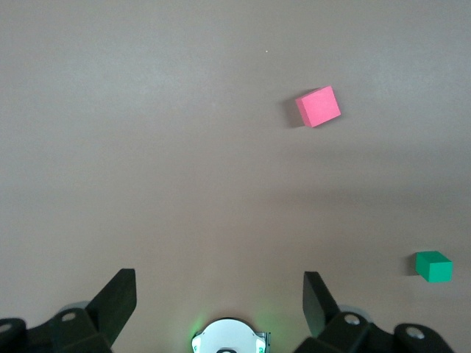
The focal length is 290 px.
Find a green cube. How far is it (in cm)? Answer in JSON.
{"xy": [434, 266], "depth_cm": 62.3}
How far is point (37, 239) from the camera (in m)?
0.67
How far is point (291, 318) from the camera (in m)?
0.72
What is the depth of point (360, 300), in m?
0.70
